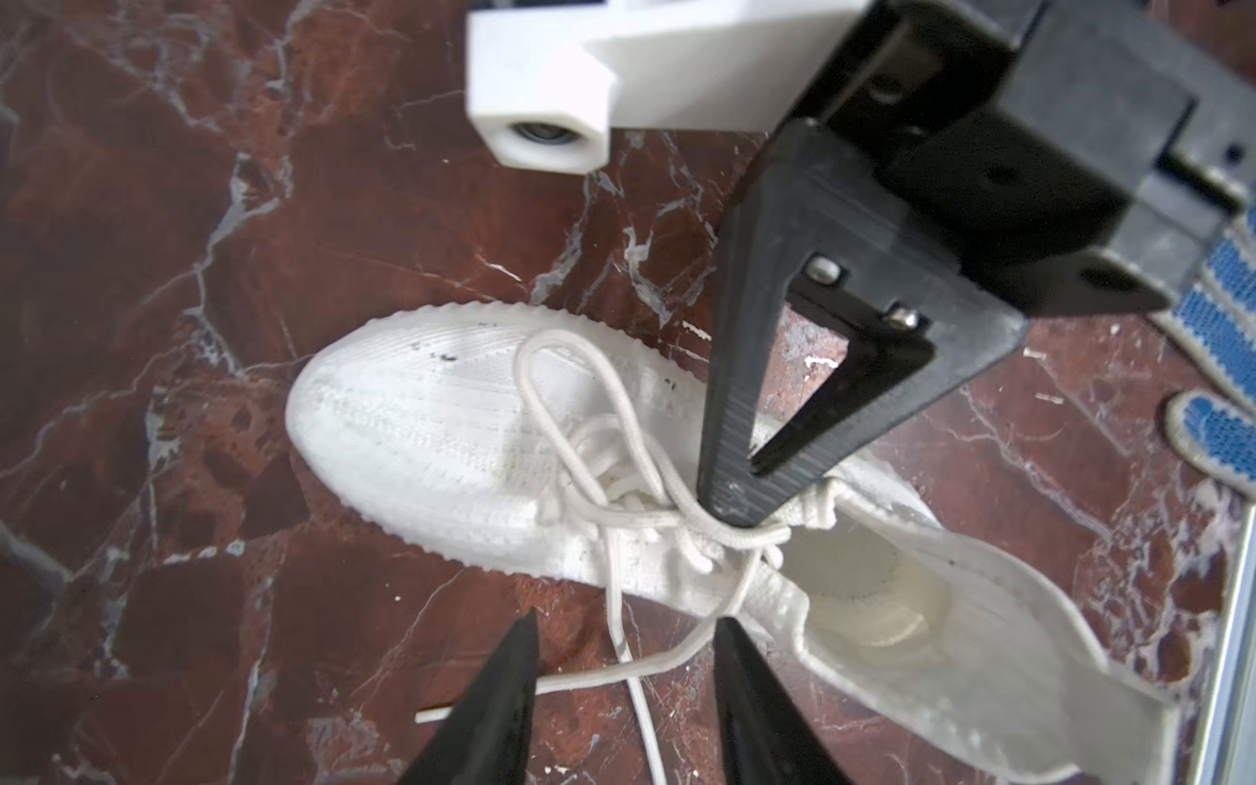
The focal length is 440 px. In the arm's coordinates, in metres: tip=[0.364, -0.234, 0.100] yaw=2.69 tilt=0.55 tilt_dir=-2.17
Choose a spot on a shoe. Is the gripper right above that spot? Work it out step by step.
Shoe: at (504, 429)
Spot straight below the gripper: (607, 571)
Offset right in the image: about -0.035 m
Offset up in the image: about 0.043 m
Image right, in the arm's axes = (cos(yaw), sin(yaw)) = (cos(2.69), sin(2.69)) = (-0.900, 0.436)
Image up, in the arm's axes = (-sin(yaw), cos(yaw)) = (-0.436, -0.900)
Move = offset right * image right + offset up * image up = -0.035 * (-0.900, 0.436) + 0.043 * (-0.436, -0.900) = (0.013, -0.054) m
Goal = tip + move = (0.364, -0.234) + (0.013, -0.054) = (0.377, -0.288) m
Length of the move = sqrt(0.013^2 + (-0.054)^2) = 0.056 m
Lined up (within 0.02 m)? 0.056 >= 0.02, so no
